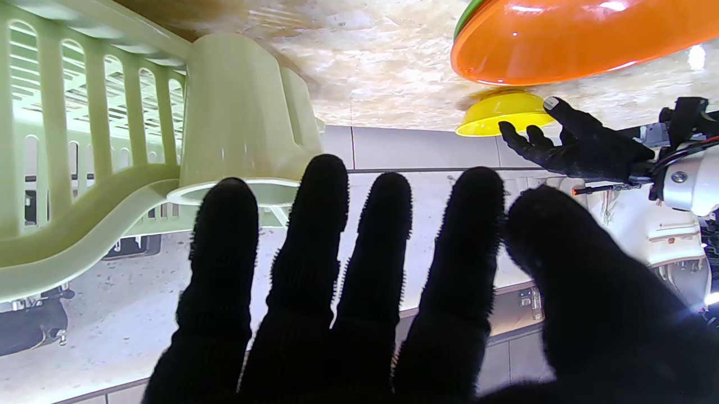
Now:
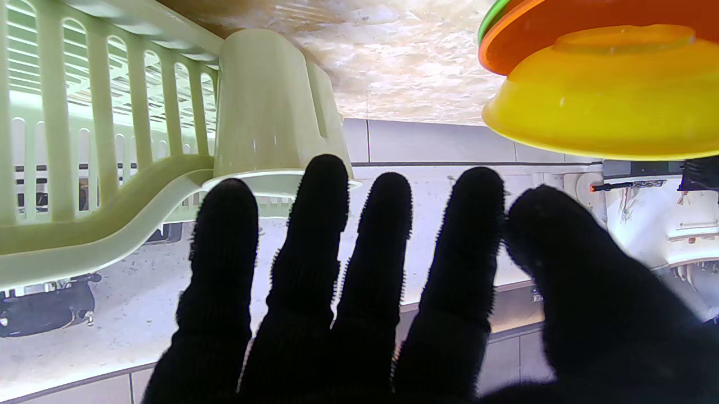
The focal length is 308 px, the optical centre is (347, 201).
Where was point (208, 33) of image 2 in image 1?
[176, 38]
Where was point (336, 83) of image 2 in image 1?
[316, 90]
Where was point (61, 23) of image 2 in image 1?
[8, 24]
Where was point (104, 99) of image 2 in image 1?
[56, 104]
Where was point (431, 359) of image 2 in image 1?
on the gripper
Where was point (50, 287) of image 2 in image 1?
[19, 305]
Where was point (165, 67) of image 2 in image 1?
[128, 73]
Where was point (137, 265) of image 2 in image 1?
[113, 280]
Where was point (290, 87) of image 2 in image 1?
[261, 93]
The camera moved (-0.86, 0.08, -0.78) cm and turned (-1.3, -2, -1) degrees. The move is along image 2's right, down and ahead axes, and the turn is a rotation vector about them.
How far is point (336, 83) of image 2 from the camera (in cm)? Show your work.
Match in image 1: (316, 90)
Lens distortion: small
Corrected for the turn = (316, 90) rotated by (1.3, 2, 1) degrees = (329, 82)
Disparity in x = 329 - 336 = -7 px, too small to triangulate
Depth by eye ≈ 43.5 cm
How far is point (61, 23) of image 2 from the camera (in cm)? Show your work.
Match in image 1: (8, 24)
Lens distortion: too large to triangulate
Depth by eye ≈ 14.6 cm
